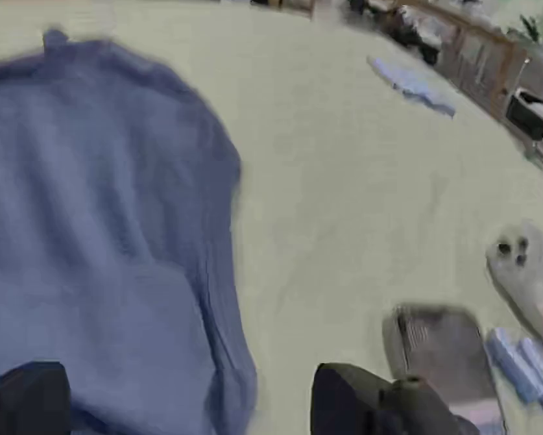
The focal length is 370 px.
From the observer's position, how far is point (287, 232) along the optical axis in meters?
0.30

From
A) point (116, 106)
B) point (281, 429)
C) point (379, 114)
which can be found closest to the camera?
point (281, 429)

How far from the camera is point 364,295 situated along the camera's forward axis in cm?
27.3

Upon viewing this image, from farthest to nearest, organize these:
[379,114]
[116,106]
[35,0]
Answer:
[35,0]
[379,114]
[116,106]

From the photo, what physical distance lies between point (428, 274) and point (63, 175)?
32.1cm

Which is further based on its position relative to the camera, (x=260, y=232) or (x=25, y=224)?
(x=260, y=232)

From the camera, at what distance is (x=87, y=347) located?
0.18m

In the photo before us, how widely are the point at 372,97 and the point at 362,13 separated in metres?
6.32

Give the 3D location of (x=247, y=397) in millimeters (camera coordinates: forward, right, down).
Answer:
(192, -10, 100)

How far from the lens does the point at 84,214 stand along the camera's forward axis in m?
0.25

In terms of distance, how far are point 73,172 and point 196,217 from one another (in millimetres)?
112

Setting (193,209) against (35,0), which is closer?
(193,209)

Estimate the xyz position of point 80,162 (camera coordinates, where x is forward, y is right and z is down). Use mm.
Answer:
(282, -161, -47)

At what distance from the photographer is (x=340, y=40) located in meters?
0.89

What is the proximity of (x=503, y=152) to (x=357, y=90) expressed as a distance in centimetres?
30.8

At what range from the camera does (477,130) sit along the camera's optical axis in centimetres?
65.6

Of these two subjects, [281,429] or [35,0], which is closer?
[281,429]

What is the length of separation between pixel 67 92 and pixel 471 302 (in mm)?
458

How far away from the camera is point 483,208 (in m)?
0.42

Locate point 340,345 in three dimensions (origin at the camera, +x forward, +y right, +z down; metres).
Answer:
(0.236, 0.048, 0.084)

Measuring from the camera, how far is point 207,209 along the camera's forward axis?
0.928 feet

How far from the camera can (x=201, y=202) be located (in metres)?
0.28
